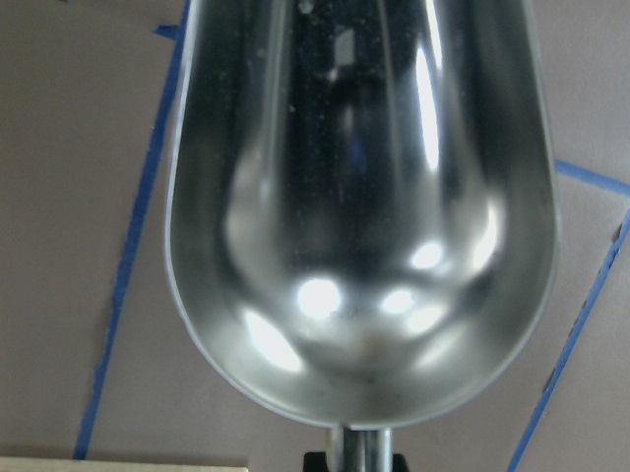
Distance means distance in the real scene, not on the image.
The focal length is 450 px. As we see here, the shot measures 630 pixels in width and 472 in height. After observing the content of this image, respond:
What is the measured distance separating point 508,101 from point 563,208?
347mm

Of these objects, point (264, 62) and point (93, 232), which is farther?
point (93, 232)

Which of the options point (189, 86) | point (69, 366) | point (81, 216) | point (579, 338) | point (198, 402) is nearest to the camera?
point (189, 86)

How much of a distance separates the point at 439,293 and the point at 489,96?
0.054 metres

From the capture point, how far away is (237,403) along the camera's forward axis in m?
0.416

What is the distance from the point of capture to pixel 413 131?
11.9cm

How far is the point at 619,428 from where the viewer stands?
53.7cm

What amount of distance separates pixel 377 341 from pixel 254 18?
3.51 inches

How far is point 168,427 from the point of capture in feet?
1.341

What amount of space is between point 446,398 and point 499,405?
0.437 metres

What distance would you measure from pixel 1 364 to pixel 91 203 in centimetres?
15.5

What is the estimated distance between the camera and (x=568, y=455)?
0.529 metres

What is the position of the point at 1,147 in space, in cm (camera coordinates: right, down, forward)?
(-21.7, -6.0, 31.3)

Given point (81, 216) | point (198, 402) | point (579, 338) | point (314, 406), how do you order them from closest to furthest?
point (314, 406)
point (81, 216)
point (198, 402)
point (579, 338)

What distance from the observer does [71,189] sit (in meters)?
0.330

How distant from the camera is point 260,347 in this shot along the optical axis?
0.371ft

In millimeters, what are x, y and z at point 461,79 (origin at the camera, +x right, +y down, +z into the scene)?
(39, -41, 120)

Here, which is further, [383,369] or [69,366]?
[69,366]

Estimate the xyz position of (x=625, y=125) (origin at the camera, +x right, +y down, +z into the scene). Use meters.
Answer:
(0.276, -0.097, 0.402)

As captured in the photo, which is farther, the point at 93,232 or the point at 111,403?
the point at 111,403

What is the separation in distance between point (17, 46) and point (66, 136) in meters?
0.062

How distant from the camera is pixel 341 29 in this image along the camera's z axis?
117 millimetres

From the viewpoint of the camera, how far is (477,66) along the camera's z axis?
119 mm
